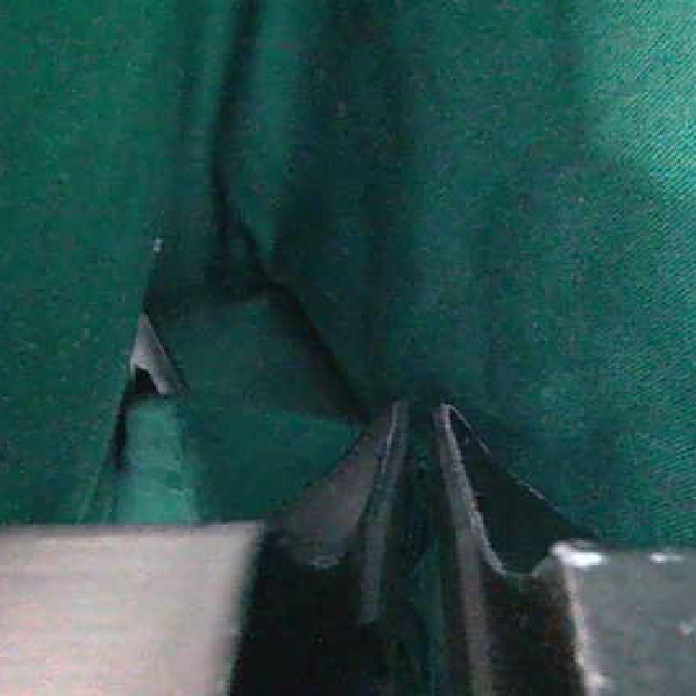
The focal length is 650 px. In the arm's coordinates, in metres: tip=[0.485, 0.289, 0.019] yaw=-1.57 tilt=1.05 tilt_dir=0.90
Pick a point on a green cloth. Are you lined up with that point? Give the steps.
Green cloth: pixel (598, 192)
Spot straight below the gripper: (451, 406)
Gap right in the picture ≈ 0.031 m
Gap up in the picture ≈ 0.052 m
Picture right, in the arm's axes = (cos(yaw), sin(yaw)) = (cos(-1.57), sin(-1.57)) = (0.001, -1.000)
Picture up, in the arm's axes = (-sin(yaw), cos(yaw)) = (1.000, 0.001)
Move = gap right * picture right + gap up * picture up = 0.031 * (0.001, -1.000) + 0.052 * (1.000, 0.001) = (0.052, -0.031) m
New position = tip + move = (0.485, 0.289) + (0.052, -0.031) = (0.537, 0.258) m
Distance to move = sqrt(0.052^2 + (-0.031)^2) = 0.061 m
Lined up (within 0.02 m)? 0.061 >= 0.02, so no
